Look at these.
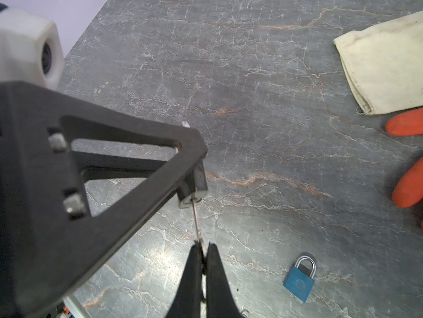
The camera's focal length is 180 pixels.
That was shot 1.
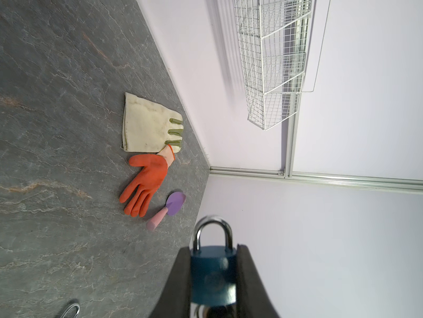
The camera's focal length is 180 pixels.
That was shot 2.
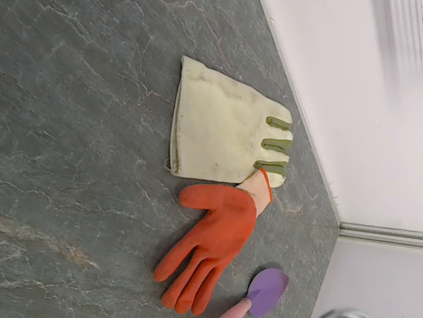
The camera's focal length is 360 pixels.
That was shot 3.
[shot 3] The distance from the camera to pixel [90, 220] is 15 in.
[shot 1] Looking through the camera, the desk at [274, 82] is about 11 in away.
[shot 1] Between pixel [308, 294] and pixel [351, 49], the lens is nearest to pixel [308, 294].
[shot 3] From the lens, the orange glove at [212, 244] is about 19 in away.
